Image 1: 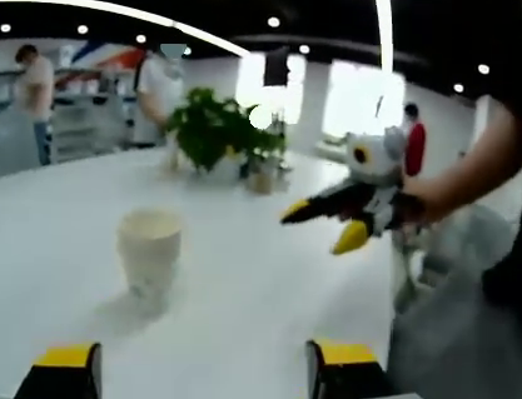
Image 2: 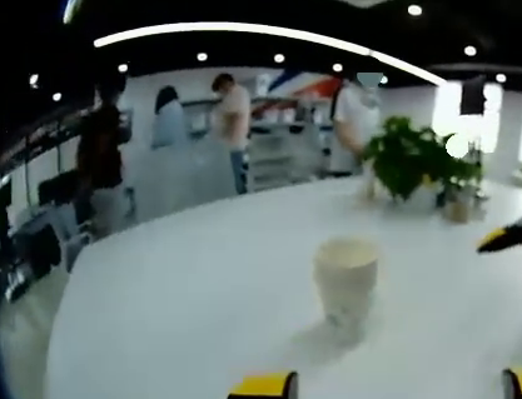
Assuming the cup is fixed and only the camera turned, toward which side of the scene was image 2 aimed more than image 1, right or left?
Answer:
left
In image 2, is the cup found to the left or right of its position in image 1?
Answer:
right
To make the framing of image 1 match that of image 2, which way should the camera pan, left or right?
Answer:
left
